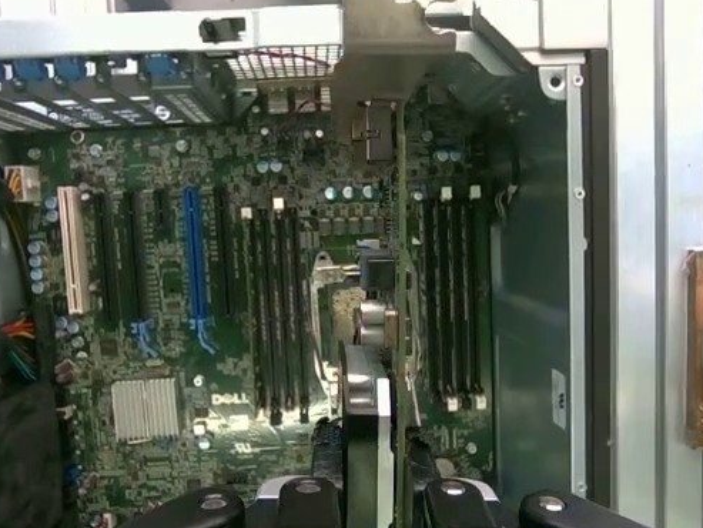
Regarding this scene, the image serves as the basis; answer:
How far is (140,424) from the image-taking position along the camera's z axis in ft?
1.283

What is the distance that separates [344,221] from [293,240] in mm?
38

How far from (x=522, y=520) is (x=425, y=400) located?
0.315 meters

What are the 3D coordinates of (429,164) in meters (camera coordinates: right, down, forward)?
(0.055, -0.070, 0.397)

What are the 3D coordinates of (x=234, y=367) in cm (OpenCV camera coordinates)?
(-8.3, 7.4, 39.8)

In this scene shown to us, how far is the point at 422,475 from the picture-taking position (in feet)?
0.398

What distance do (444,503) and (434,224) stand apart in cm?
30.9

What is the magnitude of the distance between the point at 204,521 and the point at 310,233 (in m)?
0.311

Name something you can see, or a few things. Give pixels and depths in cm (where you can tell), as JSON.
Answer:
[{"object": "motherboard", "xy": [245, 181], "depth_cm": 39.0}, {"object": "gpu", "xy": [382, 353]}]

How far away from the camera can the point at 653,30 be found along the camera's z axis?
0.421 m

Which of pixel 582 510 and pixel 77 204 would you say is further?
pixel 77 204

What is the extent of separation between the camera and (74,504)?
15.50 inches

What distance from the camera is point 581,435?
0.263 meters

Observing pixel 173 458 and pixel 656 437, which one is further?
pixel 656 437

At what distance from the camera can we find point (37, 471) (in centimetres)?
34.0

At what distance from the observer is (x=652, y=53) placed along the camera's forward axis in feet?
1.384

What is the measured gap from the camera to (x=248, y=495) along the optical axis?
40.4 centimetres

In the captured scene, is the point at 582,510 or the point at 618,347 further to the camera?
the point at 618,347
